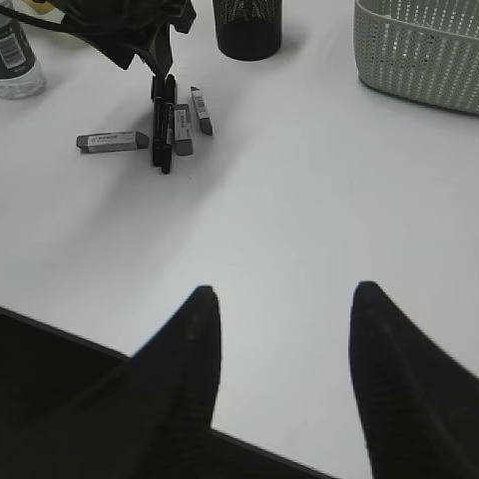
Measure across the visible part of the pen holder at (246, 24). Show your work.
Physical size ≈ 7.3 cm
Opposite edges: (216, 30), (281, 30)
Apparent size = 281 − 216 = 65 px
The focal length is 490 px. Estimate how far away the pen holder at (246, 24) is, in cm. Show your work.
Depth = focal length × physical size / apparent size = 490 × 7.3 / 65 = 55.0 cm
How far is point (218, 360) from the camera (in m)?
0.11
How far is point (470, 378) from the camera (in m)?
0.08
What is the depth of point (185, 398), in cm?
8.3
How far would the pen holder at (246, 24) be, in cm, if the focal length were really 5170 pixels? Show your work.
Depth = focal length × physical size / apparent size = 5170 × 7.3 / 65 = 580.6 cm
